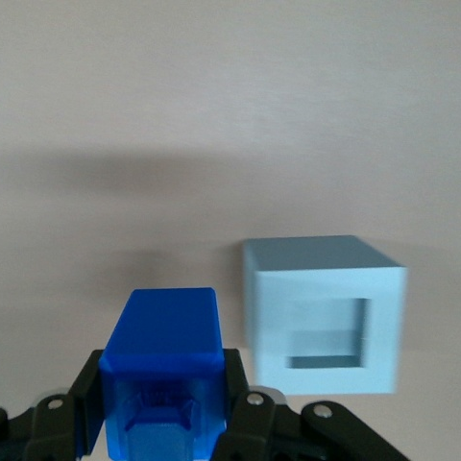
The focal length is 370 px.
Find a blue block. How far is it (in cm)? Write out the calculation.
Pixel: (162, 365)
Opposite edges: (102, 375), (224, 373)
Span in the image = √((224 - 102)² + (375 - 373)²) = 122 px
True span ≈ 4.2 cm
Depth = focal length × true span / span in the image = 370 × 4.2 / 122 = 12.7 cm
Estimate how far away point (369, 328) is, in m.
0.24
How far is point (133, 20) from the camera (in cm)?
26.9
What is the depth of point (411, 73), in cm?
27.4
